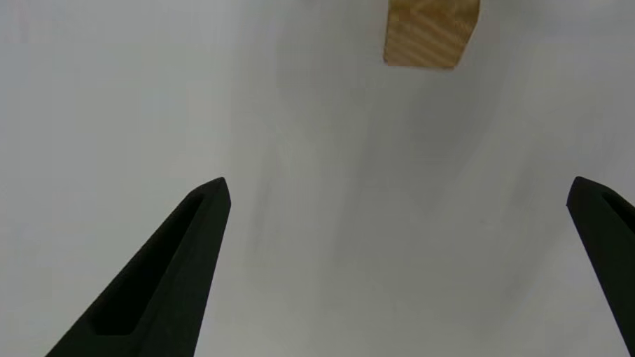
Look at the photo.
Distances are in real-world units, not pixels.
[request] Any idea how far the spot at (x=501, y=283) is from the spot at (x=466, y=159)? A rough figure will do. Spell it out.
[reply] eight centimetres
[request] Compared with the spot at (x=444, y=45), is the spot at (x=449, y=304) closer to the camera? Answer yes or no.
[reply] no
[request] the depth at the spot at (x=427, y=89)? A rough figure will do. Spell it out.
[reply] sixteen centimetres
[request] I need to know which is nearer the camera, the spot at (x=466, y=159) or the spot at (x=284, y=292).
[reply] the spot at (x=466, y=159)
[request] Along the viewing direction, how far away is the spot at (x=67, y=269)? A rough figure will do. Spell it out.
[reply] twenty-six centimetres
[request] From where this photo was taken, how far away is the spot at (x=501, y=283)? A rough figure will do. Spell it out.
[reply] twenty-one centimetres
